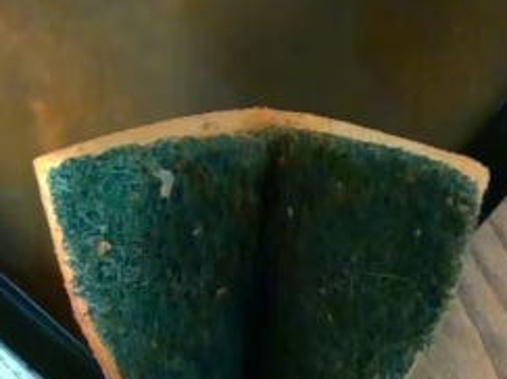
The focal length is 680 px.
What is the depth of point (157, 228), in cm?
7.3
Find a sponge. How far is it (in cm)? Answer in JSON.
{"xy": [261, 228], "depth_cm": 7.8}
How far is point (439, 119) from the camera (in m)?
0.239
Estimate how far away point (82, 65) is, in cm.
20.9
